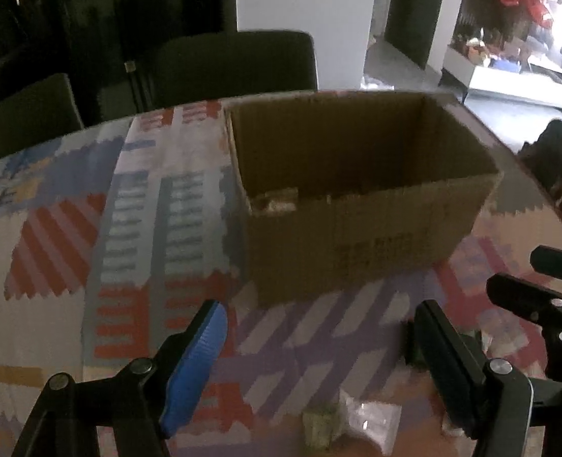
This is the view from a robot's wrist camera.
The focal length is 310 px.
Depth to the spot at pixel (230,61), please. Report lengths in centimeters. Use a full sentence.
Along the camera's viewing axis, the spot at pixel (230,61) is 60.5 centimetres out.
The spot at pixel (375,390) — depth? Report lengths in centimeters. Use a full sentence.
From the viewpoint of this photo, the spot at pixel (375,390) is 26.0 centimetres away.
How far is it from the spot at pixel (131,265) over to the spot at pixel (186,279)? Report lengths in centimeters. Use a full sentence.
The segment joining the spot at pixel (131,265) and the spot at pixel (186,279) has a length of 8.0 centimetres.
